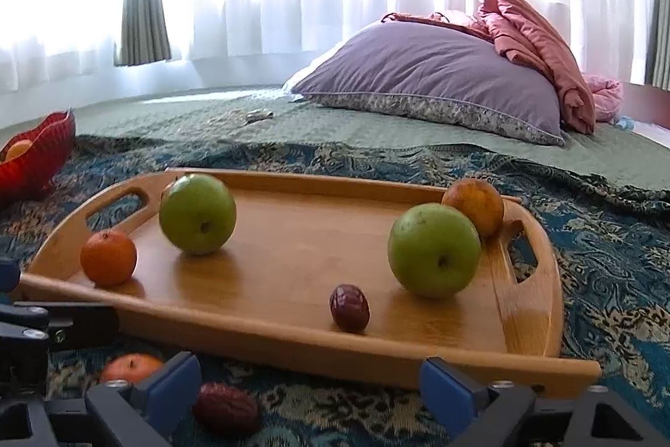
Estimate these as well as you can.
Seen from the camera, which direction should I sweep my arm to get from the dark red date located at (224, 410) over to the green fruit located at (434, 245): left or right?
Right.
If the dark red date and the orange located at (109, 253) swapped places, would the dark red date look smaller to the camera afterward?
Yes.
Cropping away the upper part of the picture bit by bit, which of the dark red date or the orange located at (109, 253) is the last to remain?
The dark red date.
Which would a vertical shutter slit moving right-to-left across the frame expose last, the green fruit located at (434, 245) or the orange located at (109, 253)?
The orange.
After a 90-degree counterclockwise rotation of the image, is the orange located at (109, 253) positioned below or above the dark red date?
Below.
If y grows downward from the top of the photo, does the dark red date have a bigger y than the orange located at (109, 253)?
Yes.
